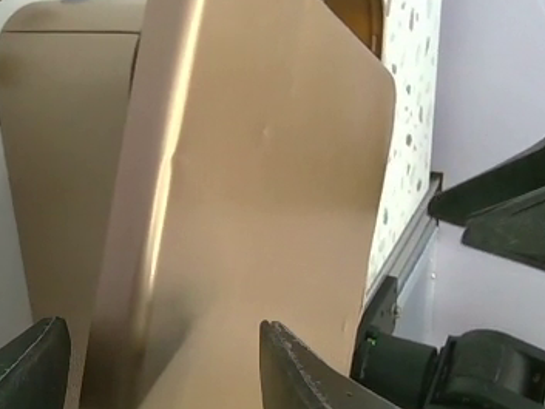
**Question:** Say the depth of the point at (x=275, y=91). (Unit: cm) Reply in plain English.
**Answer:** Looks like 17.3 cm.

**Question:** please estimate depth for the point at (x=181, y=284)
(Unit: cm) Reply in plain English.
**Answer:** Somewhere near 14.4 cm.

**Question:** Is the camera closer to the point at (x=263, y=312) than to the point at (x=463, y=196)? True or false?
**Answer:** True.

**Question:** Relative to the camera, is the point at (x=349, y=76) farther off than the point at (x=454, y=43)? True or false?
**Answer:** False.

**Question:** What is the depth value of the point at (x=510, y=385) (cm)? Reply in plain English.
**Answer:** Maybe 48.2 cm.

